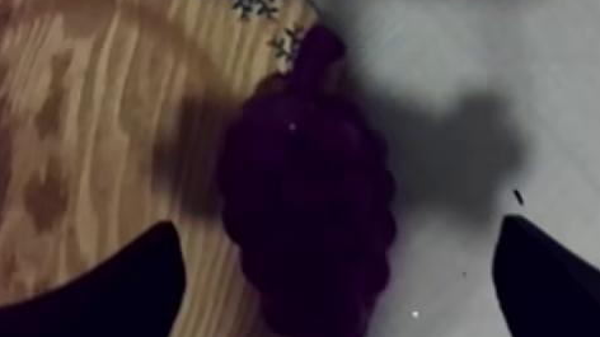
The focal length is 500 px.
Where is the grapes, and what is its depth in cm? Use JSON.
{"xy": [310, 204], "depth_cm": 15.1}
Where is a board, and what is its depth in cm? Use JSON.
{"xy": [57, 88], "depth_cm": 20.2}
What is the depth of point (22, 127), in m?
0.203
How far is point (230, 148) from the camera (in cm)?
16.4
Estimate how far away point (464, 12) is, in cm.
20.6
